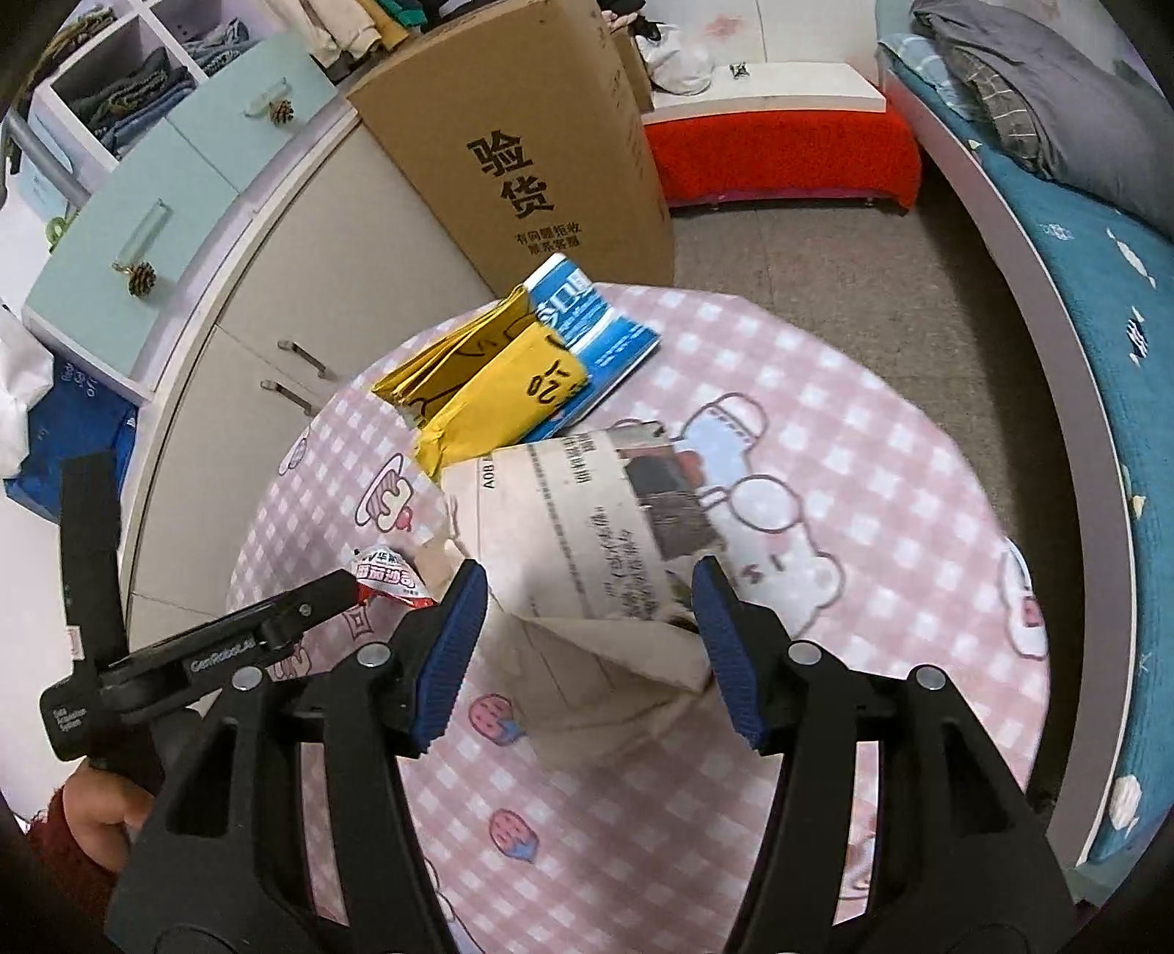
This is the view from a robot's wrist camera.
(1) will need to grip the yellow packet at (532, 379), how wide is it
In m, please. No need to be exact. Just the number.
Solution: 0.04
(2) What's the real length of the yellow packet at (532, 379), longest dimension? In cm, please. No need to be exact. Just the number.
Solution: 8
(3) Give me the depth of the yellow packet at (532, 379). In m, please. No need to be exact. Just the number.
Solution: 0.20
